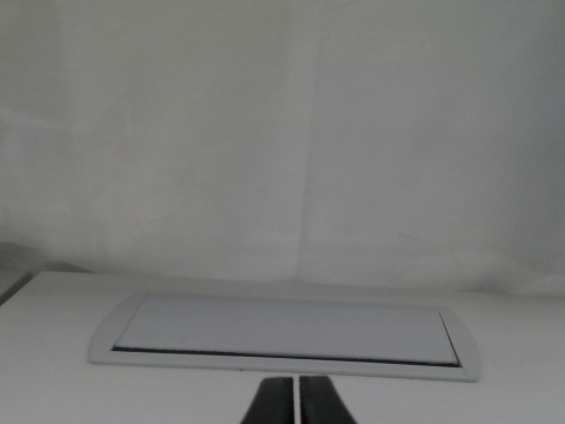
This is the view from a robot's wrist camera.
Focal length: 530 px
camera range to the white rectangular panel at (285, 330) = 50 cm
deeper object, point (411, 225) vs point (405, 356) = Point (411, 225)
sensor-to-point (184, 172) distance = 55 cm
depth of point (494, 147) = 51 cm
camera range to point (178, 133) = 53 cm
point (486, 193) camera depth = 53 cm
